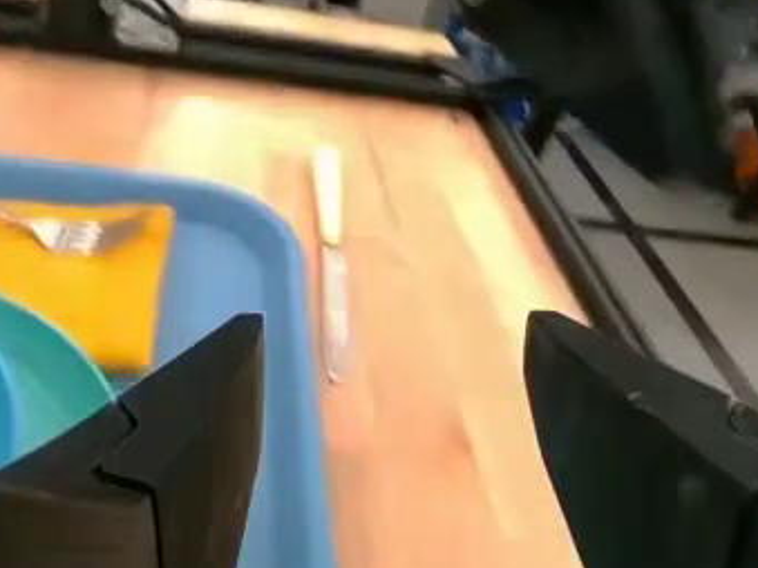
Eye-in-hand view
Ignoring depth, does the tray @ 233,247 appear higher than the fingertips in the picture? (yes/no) Yes.
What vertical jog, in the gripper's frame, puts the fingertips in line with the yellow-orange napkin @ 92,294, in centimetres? The TCP, moving up or down in the end effector's frame to center on the yellow-orange napkin @ 92,294, needs to go 11.4 centimetres down.
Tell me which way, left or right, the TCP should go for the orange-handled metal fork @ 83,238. Left, no doubt.
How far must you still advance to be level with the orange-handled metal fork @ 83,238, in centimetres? 28.1 centimetres from the fingertips.
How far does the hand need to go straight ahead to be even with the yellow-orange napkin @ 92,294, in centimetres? Looks like 24.3 centimetres.
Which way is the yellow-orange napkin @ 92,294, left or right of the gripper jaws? Pretty sure it's left.
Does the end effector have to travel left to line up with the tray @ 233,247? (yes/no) Yes.
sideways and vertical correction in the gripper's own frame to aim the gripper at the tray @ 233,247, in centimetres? The alignment correction needed for the tray @ 233,247 in the tool frame is 6.7 centimetres to the left and 11.9 centimetres down.
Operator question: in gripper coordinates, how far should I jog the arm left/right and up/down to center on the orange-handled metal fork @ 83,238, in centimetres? The gripper should go 14.6 centimetres to the left and 9.8 centimetres down.
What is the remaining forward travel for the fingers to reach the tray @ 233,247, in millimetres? 316 millimetres.
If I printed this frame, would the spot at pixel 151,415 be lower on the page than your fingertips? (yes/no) Yes.
